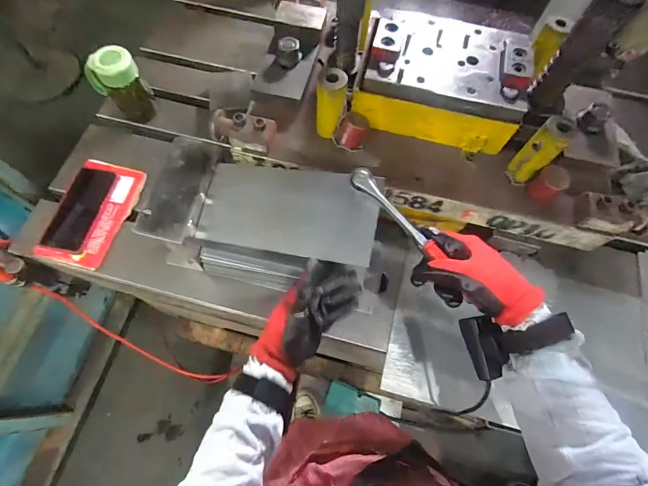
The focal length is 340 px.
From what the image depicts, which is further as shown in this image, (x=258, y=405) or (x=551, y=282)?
(x=551, y=282)

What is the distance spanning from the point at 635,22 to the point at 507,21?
22.35 inches

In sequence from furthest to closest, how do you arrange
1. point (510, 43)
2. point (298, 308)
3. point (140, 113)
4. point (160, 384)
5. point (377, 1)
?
point (160, 384) → point (377, 1) → point (140, 113) → point (510, 43) → point (298, 308)

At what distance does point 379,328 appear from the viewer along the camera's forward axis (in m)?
0.548

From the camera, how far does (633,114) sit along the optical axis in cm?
87.9

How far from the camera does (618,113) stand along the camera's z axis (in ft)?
3.002

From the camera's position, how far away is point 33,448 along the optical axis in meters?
1.112

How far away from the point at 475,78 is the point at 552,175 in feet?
0.572

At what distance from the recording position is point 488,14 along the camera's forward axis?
46.92 inches

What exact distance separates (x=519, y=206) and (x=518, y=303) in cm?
22.4

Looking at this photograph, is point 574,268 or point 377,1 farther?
point 377,1

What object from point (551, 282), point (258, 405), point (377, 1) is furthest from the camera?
point (377, 1)

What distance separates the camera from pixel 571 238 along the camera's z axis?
518mm

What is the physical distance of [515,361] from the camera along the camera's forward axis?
1.176 feet

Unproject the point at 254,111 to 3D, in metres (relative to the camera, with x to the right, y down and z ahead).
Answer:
(-0.112, -0.211, 0.550)

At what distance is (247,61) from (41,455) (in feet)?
4.778

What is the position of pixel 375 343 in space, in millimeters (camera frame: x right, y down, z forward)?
(81, 161, 540)

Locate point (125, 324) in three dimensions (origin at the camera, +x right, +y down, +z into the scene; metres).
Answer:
(-0.835, 0.343, 1.413)

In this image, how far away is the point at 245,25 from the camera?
795 mm

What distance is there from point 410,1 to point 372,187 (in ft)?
3.846

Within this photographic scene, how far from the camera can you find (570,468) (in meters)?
0.308

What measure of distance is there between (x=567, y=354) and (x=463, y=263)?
127 millimetres

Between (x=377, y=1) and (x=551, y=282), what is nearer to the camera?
(x=551, y=282)
